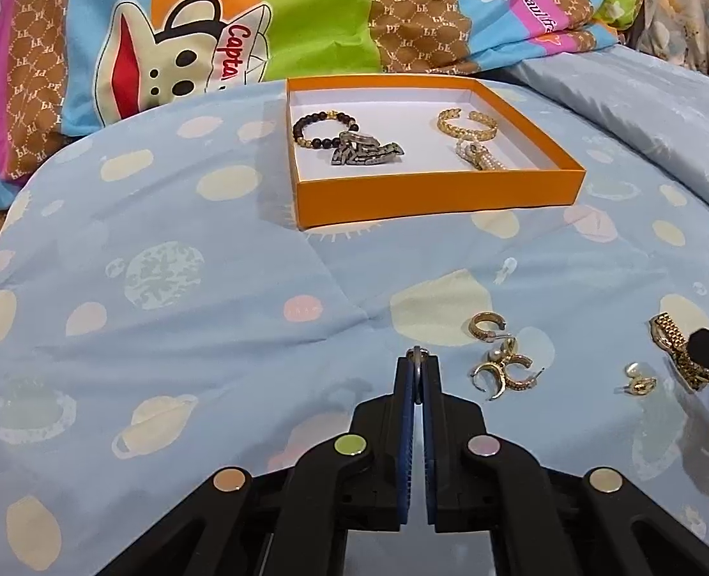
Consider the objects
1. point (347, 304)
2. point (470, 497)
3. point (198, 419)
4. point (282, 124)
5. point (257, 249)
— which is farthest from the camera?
point (282, 124)

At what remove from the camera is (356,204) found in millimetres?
229

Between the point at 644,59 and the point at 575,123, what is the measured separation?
1.889ft

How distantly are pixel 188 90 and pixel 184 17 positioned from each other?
0.285 feet

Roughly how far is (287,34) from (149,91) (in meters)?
0.175

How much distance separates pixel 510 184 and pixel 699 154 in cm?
29.9

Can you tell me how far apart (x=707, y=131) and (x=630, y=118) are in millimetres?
203

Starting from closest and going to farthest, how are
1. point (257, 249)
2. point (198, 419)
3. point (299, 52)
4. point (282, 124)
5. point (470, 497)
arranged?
point (470, 497)
point (198, 419)
point (257, 249)
point (282, 124)
point (299, 52)

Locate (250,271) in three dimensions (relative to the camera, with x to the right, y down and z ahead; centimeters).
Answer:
(-5.7, -0.9, 20.9)

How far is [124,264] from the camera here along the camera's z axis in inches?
8.29

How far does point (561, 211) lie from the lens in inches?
10.04

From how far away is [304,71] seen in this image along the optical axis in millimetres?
407

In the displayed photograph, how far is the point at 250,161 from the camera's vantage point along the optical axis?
0.940 ft

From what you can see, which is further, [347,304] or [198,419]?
[347,304]

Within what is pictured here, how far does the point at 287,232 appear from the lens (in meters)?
0.232

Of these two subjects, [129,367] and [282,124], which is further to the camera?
[282,124]

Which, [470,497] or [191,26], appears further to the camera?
[191,26]

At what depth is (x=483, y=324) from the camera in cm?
18.7

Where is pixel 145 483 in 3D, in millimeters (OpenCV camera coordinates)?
(-88, 79, 130)

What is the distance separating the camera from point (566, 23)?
0.501 metres

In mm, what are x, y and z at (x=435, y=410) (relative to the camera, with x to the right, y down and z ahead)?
(18, 29, 88)

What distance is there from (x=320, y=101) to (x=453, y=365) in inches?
12.09

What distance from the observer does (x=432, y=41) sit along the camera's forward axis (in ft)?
1.434
